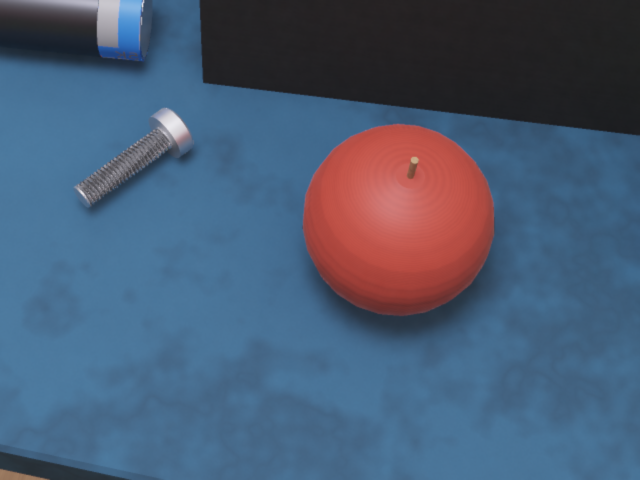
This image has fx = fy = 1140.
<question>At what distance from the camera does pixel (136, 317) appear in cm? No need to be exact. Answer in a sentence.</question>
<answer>It's roughly 41 cm from the lens.</answer>
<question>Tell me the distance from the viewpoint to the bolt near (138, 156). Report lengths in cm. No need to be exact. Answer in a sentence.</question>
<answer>I'd estimate 43 cm.</answer>
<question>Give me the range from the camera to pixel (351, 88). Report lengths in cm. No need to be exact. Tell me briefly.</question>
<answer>45 cm.</answer>
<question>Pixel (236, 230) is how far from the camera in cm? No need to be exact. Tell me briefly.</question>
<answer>43 cm or so.</answer>
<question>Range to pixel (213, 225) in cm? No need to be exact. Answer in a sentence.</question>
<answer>I'd estimate 43 cm.</answer>
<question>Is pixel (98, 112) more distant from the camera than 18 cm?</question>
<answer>Yes</answer>
